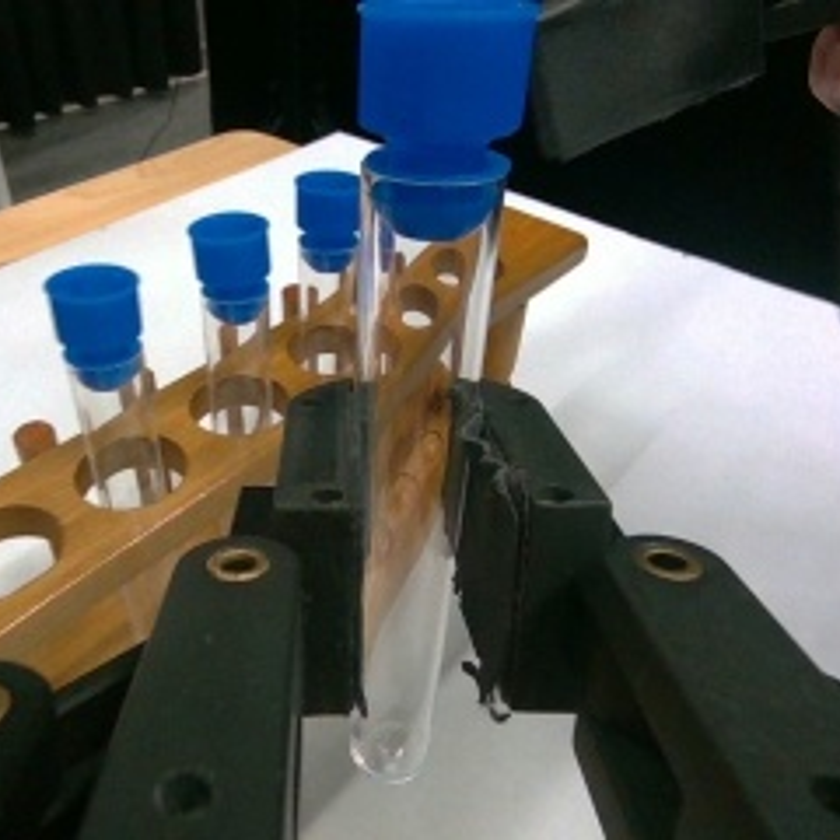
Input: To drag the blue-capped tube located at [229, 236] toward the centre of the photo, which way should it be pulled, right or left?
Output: Right.
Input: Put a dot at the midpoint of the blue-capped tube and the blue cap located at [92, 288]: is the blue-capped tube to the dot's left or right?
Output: Right.
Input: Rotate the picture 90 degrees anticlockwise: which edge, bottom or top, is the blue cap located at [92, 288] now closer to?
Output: Bottom.
